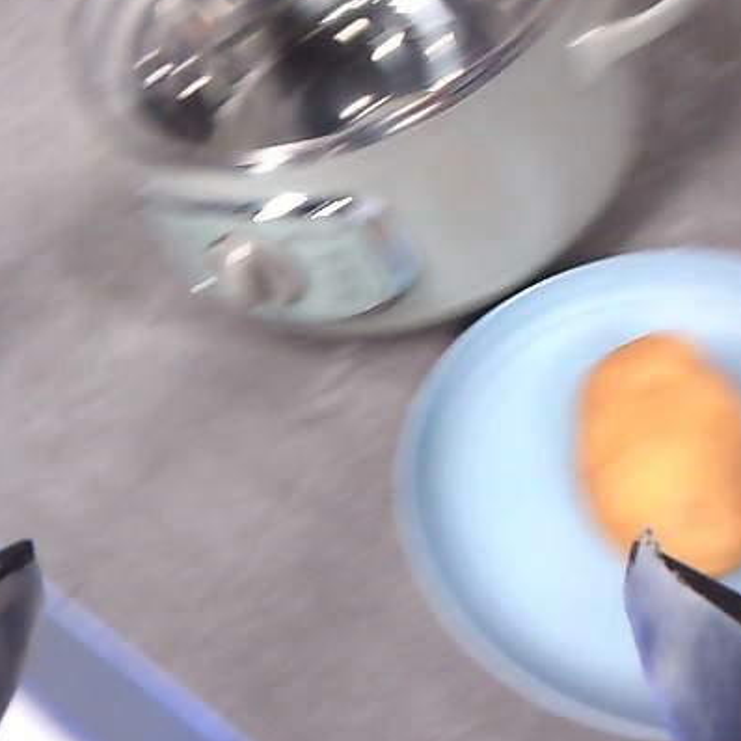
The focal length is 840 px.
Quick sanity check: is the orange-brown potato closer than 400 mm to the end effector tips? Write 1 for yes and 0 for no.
1

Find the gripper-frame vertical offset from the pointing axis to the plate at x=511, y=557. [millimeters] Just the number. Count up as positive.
-110

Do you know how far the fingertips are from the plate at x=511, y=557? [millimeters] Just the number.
221

